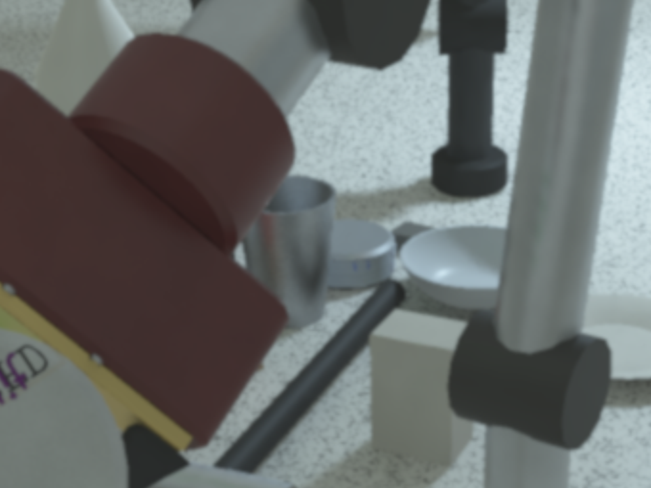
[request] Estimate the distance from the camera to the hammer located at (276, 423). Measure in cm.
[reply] 108.0 cm
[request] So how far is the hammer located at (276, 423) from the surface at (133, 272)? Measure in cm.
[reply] 61.7 cm
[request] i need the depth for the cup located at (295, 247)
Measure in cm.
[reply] 122.5 cm
